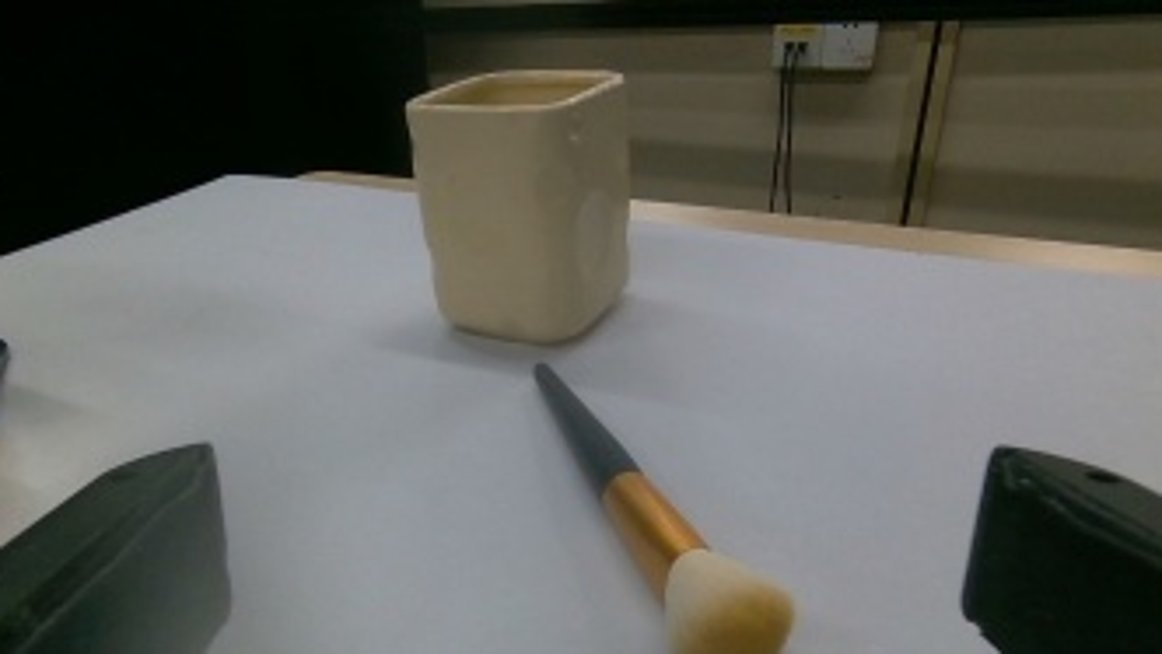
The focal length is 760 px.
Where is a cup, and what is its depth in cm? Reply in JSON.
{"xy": [516, 131], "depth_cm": 30.3}
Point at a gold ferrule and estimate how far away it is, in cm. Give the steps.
Pixel: (656, 533)
Edges: (628, 547), (672, 507)
Apparent size = √((672 - 628)² + (547 - 507)²) = 59 px
Physical size ≈ 1.8 cm
Distance from the camera = focal length · physical size / apparent size = 760 · 1.8 / 59 = 23.2 cm
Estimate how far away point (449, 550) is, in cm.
24.8
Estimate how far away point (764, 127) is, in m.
1.44
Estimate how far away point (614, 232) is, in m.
0.36
